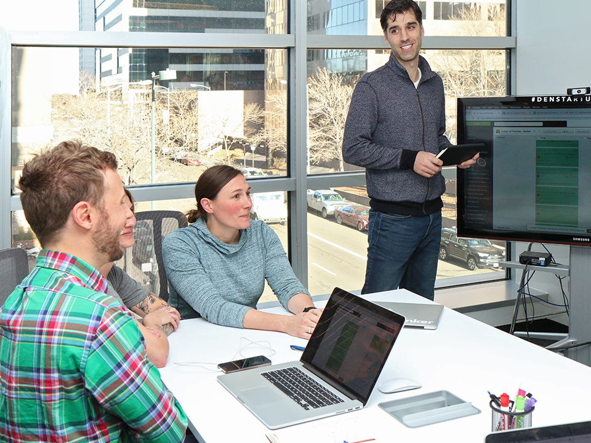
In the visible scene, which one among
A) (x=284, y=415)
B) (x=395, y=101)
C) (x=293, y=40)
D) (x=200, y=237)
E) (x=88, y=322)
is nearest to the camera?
(x=88, y=322)

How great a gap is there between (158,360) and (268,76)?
2.23 m

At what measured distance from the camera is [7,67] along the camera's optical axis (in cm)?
286

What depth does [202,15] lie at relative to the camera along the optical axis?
3.27 meters

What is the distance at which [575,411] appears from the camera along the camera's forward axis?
1.37 metres

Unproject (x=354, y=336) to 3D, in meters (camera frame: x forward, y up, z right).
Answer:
(1.49, -0.29, 0.15)

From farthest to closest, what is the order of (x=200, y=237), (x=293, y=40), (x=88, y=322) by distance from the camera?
(x=293, y=40) > (x=200, y=237) > (x=88, y=322)

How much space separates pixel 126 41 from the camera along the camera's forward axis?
3.07m

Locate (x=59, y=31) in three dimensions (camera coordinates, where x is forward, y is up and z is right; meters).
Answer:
(2.94, 0.95, -1.17)

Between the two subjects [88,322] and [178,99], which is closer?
[88,322]

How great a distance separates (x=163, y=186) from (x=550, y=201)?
6.56 feet

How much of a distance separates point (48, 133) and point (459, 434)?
2554 millimetres

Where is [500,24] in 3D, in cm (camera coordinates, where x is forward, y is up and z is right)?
(419, 140, 145)

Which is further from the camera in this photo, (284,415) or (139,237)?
(139,237)

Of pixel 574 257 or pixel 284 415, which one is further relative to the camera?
pixel 574 257

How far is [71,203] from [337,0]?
9.37ft

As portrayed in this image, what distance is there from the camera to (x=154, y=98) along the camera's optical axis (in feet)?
10.6

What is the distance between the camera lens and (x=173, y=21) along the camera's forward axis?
10.5 ft

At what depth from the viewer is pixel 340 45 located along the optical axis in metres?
3.56

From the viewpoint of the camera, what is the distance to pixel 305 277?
3.67 m

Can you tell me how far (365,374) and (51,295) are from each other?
0.74m

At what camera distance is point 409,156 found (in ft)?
8.84

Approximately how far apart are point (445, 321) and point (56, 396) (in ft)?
4.43
